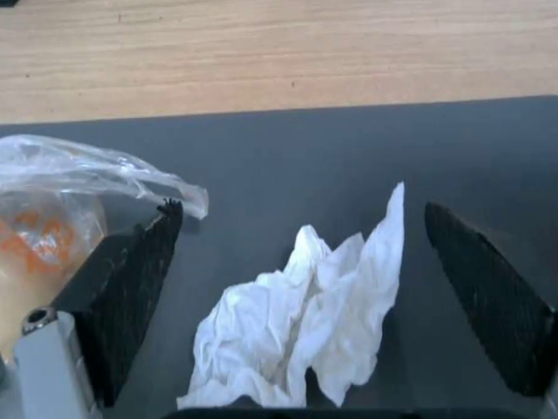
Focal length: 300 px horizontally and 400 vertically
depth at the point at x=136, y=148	0.194 m
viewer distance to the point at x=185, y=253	0.157 m
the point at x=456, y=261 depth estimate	0.104 m
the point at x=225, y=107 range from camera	0.221 m
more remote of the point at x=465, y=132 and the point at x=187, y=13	the point at x=187, y=13
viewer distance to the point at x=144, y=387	0.125 m
